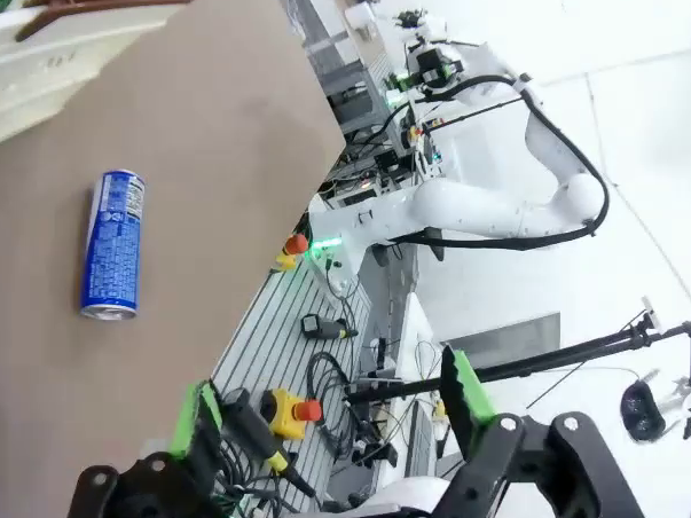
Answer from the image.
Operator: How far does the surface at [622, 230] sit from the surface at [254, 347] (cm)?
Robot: 391
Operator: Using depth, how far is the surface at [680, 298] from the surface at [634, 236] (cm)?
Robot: 91
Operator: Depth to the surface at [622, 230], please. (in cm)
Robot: 339
